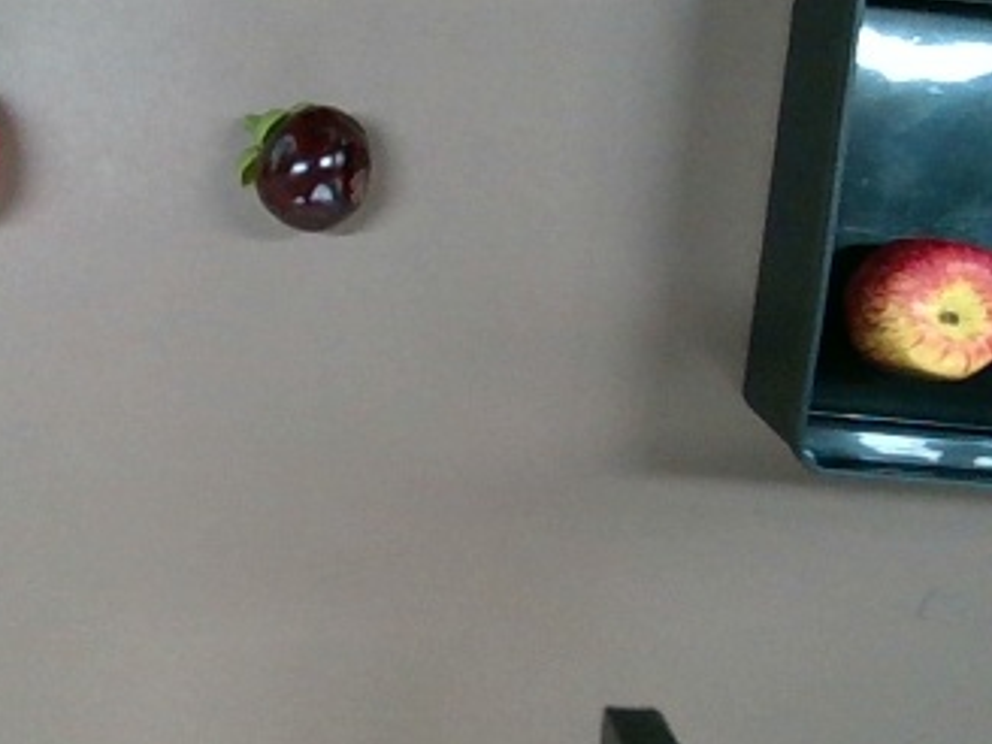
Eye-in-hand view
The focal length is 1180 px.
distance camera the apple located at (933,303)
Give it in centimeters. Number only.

54.5

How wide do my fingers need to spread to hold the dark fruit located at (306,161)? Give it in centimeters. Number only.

6.4

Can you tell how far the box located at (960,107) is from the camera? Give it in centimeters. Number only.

60.1

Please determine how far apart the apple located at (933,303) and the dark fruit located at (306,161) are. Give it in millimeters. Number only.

301

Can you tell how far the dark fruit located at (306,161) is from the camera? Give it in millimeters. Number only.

559

